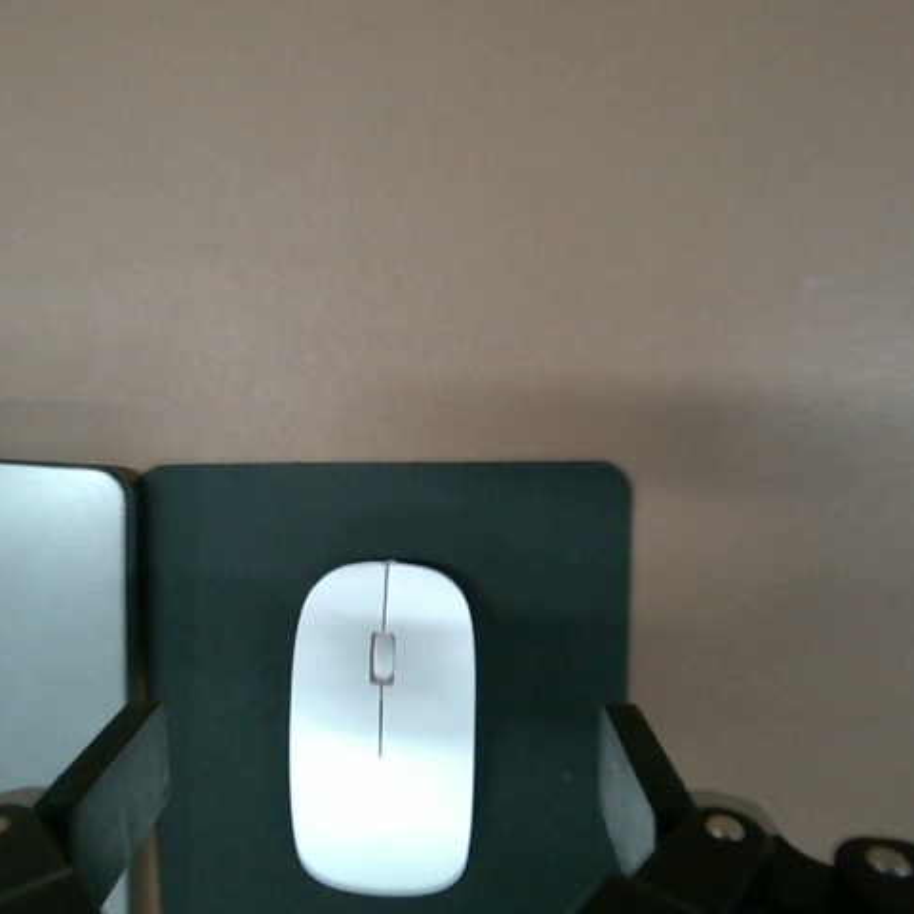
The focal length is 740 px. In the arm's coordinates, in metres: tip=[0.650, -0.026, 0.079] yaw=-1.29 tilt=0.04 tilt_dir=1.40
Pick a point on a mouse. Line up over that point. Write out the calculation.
Mouse: pixel (381, 726)
Where the gripper would land: (405, 646)
Error right in the picture ≈ -0.009 m
Error up in the picture ≈ -0.027 m
Picture right, in the arm's axes = (cos(yaw), sin(yaw)) = (cos(-1.29), sin(-1.29)) = (0.277, -0.961)
Picture up, in the arm's axes = (-sin(yaw), cos(yaw)) = (0.961, 0.277)
Move = error right · picture right + error up · picture up = -0.009 · (0.277, -0.961) + (-0.027) · (0.961, 0.277) = (-0.028, 0.001) m
Goal = tip + move = (0.650, -0.026) + (-0.028, 0.001) = (0.622, -0.025) m
Distance to move = √((-0.028)² + 0.001²) = 0.028 m
Lined up before moving (within 0.02 m)? 0.028 ≥ 0.02, so no
